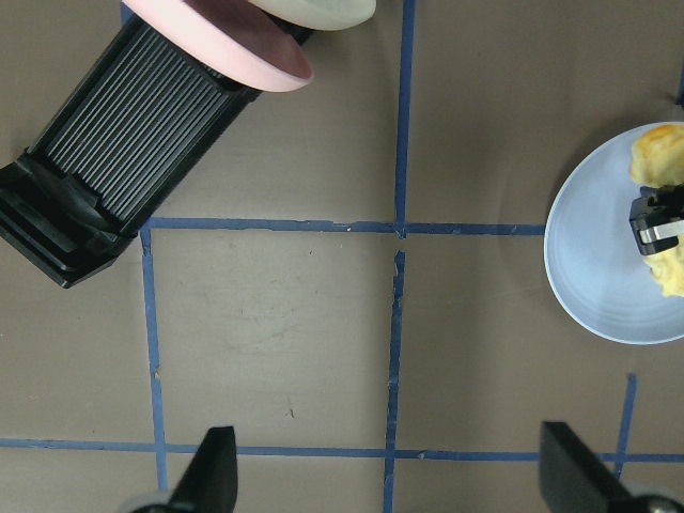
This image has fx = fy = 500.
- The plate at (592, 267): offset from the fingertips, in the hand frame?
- Right 21.7 centimetres / up 1.4 centimetres / forward 30.9 centimetres.
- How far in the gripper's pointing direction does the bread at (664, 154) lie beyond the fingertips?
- 24.7 centimetres.
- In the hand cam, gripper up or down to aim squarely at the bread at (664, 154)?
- Up.
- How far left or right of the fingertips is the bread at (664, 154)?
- Right 23.8 centimetres.
